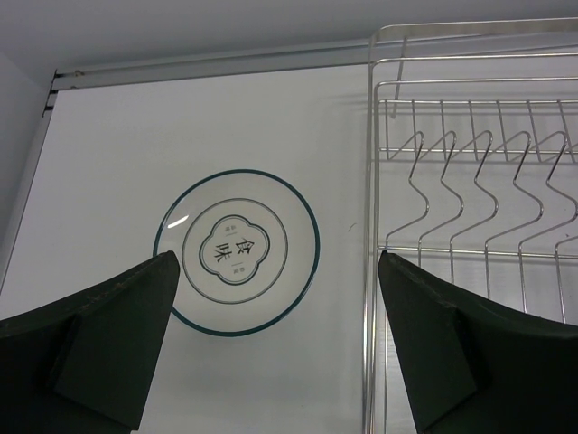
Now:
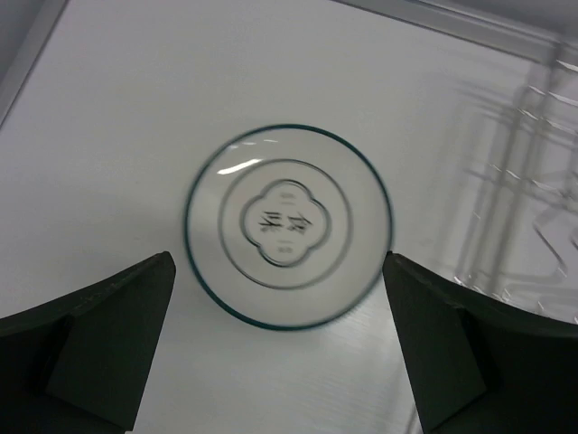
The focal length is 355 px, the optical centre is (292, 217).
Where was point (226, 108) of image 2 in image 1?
[169, 177]
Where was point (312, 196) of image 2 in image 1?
[250, 222]
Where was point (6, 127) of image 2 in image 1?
[11, 244]
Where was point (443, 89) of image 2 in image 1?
[332, 107]
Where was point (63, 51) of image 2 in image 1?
[43, 176]
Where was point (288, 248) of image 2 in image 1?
[241, 268]
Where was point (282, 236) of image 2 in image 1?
[234, 260]
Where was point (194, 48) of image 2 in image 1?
[136, 141]
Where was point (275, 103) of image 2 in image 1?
[205, 161]
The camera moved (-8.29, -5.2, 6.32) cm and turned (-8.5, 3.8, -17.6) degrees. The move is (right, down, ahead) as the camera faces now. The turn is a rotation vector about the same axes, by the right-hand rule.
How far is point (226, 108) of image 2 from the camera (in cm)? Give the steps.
Match in image 1: (169, 177)
Lens distortion: small
With the camera's turn undone = (169, 177) rotated by (8.5, -3.8, 17.6) degrees = (165, 80)
Disparity in x = 165 - 226 = -61 px
Pixels from centre = 165 - 292 = -127 px
Depth = (focal length * move right - pixels from centre * move ahead) / disparity = (355 * (-8.29) - (-127) * 6.32) / (-61) = (-2942.95 - (-802.64)) / (-61) = -2140.31 / (-61) = 35.1 cm
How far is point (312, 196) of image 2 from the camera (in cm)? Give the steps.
Match in image 1: (250, 222)
Lens distortion: small
With the camera's turn undone = (250, 222) rotated by (8.5, -3.8, 17.6) degrees = (234, 153)
Disparity in x = 234 - 312 = -78 px
Pixels from centre = 234 - 292 = -58 px
Depth = (focal length * move right - pixels from centre * move ahead) / disparity = (355 * (-8.29) - (-58) * 6.32) / (-78) = (-2942.95 - (-366.56)) / (-78) = -2576.39 / (-78) = 33.0 cm
